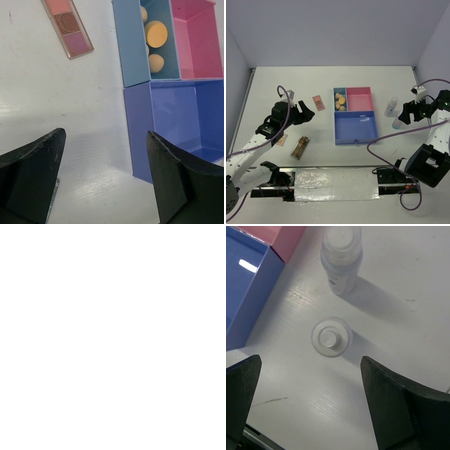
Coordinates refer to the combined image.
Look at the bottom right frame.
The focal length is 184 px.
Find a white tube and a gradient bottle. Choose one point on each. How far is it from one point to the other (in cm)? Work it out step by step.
White tube: pixel (341, 258), depth ≈ 15.8 cm
Gradient bottle: pixel (331, 337), depth ≈ 16.8 cm
Difference in the image plane ≈ 6.8 cm
Depth difference = 16.8 − 15.8 = 1.0 cm
Straight-line distance = √(difference in the image plane² + depth difference²) = √(6.8² + 1.0²) = 6.9 cm
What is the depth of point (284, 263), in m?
0.30
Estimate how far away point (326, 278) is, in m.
0.30
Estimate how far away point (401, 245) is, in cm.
28.7
